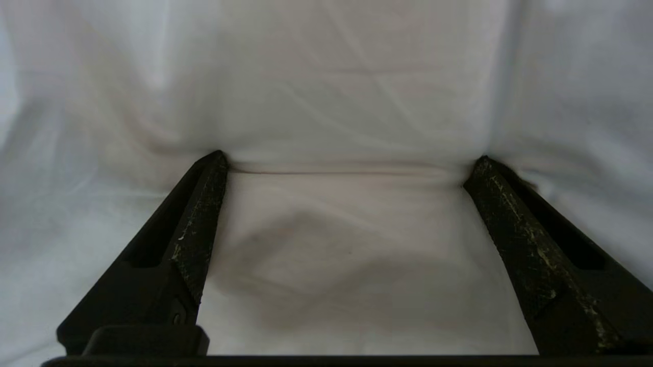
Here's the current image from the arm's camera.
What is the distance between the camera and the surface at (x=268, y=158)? 12.5 cm
